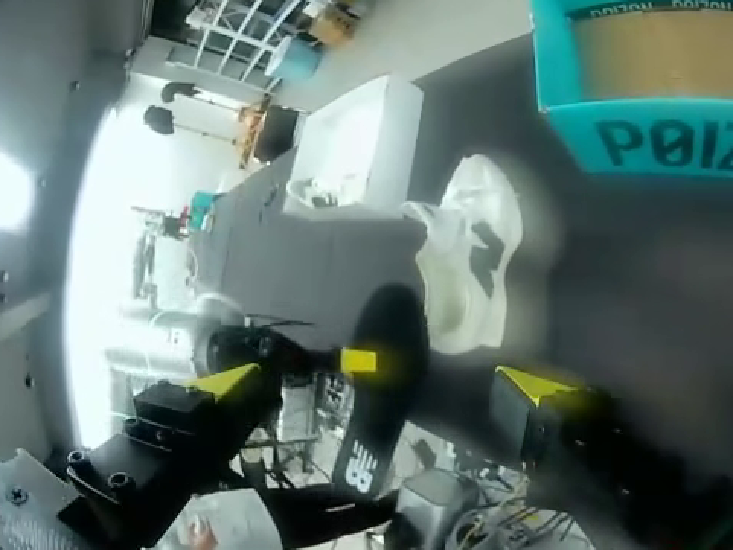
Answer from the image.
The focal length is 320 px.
Pixel <599, 348> has a depth from the camera of 0.30 m.
distance from pixel <421, 470> to pixel <224, 185> is roughly 4.31 m
Between pixel <224, 185> and pixel <424, 500>, the one that comes first in depth is pixel <424, 500>.
Of pixel <477, 201> and pixel <241, 49>, the camera is farther from pixel <241, 49>.
As the crow flies, pixel <424, 500> to pixel <384, 52> is 2.84 m.
By my estimate, pixel <421, 470> is 1.39 m from the camera.
The distance between the camera and pixel <384, 52> comes out to 2.11 m.
The distance of pixel <477, 201> from pixel <599, 348> is about 0.25 m.
